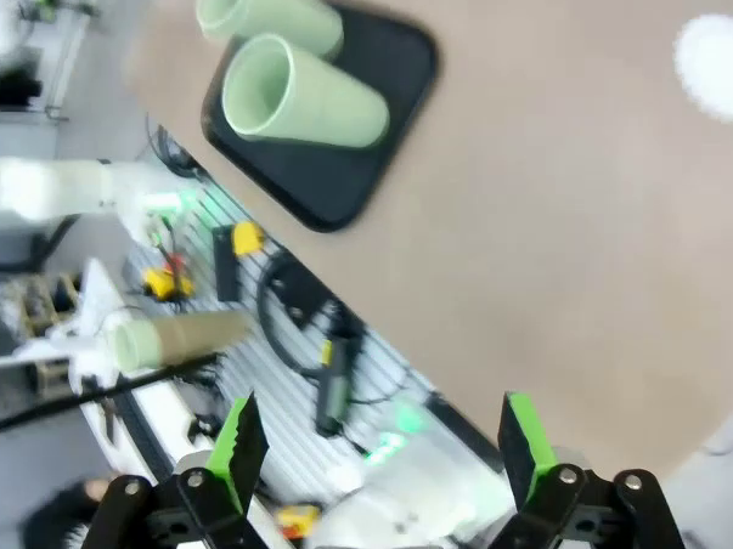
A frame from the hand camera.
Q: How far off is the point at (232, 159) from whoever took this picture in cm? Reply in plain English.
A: Around 57.7 centimeters.
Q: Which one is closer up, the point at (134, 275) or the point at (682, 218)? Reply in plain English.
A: The point at (682, 218) is closer.
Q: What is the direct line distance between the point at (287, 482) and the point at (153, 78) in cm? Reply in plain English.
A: 82.2 centimeters
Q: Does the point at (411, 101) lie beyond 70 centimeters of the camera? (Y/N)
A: N
